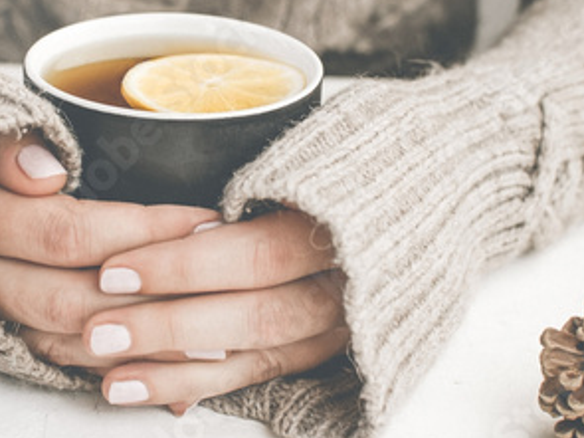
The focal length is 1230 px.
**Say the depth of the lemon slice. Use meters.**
0.393

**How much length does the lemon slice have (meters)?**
0.058

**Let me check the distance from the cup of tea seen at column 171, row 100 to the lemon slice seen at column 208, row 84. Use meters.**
0.017

